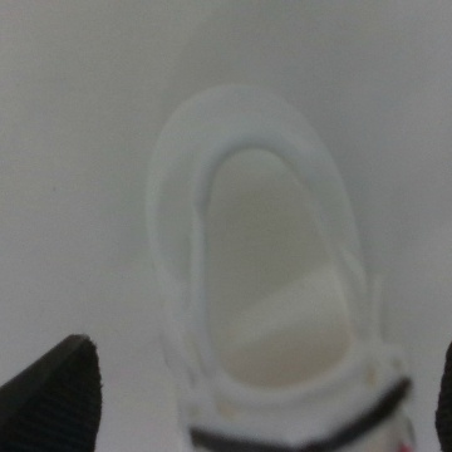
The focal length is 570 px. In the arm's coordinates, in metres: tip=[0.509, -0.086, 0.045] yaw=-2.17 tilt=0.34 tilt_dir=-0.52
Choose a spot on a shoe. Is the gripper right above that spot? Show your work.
Shoe: pixel (260, 252)
Going straight down, the gripper lands at: (269, 340)
Gap right in the picture ≈ -0.003 m
Gap up in the picture ≈ 0.024 m
Picture right, in the arm's axes = (cos(yaw), sin(yaw)) = (cos(-2.17), sin(-2.17)) = (-0.564, -0.826)
Picture up, in the arm's axes = (-sin(yaw), cos(yaw)) = (0.826, -0.564)
Move = gap right × picture right + gap up × picture up = -0.003 × (-0.564, -0.826) + 0.024 × (0.826, -0.564) = (0.022, -0.011) m
New position = tip + move = (0.509, -0.086) + (0.022, -0.011) = (0.531, -0.097) m
Length of the move = √(0.022² + (-0.011)²) = 0.025 m
Lined up (within 0.02 m)? 0.025 ≥ 0.02, so no
